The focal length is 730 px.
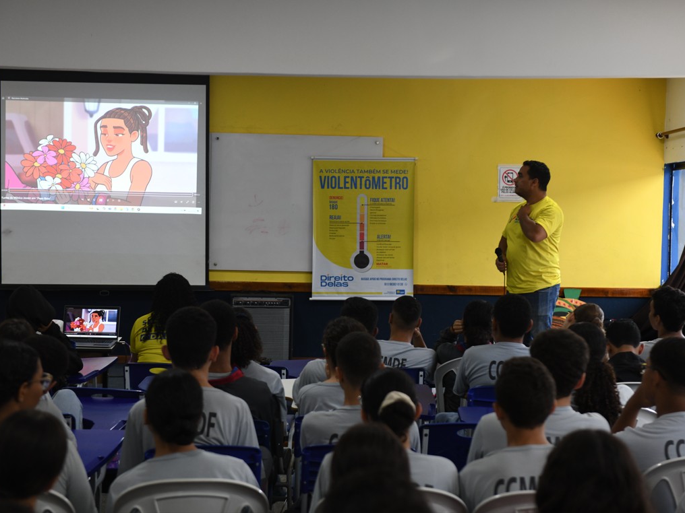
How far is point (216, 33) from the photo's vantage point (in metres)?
5.14

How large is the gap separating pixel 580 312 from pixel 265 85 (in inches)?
140

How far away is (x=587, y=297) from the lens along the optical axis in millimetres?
6553

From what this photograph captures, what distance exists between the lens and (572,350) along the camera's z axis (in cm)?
237

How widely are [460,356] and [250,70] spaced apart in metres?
2.69

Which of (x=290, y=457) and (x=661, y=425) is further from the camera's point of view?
(x=290, y=457)

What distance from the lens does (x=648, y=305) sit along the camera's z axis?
20.9ft

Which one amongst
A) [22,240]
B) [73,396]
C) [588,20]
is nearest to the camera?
[73,396]

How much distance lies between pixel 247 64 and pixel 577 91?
3.06m

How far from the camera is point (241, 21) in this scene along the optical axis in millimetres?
5131

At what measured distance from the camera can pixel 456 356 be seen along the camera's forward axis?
12.1 feet

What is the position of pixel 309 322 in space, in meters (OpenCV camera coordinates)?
(-0.30, 0.59, 6.51)

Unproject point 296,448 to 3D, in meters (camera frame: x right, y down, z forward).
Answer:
(-0.17, 0.70, 2.66)

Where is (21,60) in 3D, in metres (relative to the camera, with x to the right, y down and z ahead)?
(-2.25, -1.38, 5.14)

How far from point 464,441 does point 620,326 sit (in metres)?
1.37

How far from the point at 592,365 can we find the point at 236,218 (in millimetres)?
4233

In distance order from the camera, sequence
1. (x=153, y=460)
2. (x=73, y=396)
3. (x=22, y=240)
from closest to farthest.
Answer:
1. (x=153, y=460)
2. (x=73, y=396)
3. (x=22, y=240)

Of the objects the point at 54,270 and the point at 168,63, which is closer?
the point at 168,63

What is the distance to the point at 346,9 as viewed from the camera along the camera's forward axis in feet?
16.7

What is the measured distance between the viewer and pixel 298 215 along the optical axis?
6.46m

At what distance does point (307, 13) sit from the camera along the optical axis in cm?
510

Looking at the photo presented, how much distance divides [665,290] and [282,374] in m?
2.07

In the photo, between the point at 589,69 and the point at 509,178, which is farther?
the point at 509,178
